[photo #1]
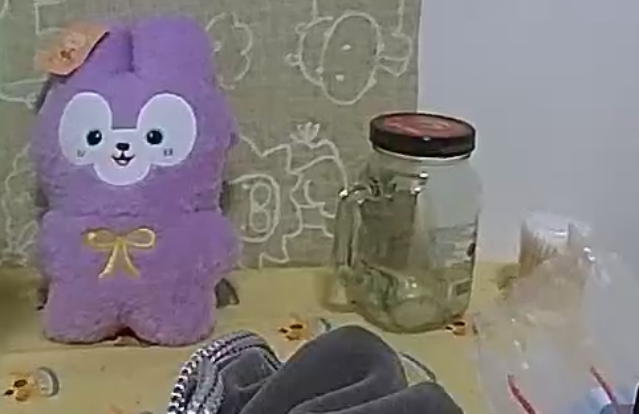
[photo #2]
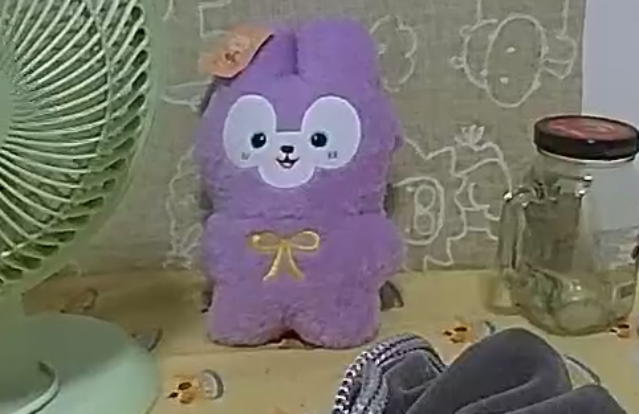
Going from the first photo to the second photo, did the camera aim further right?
no
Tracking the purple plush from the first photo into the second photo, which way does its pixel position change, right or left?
right
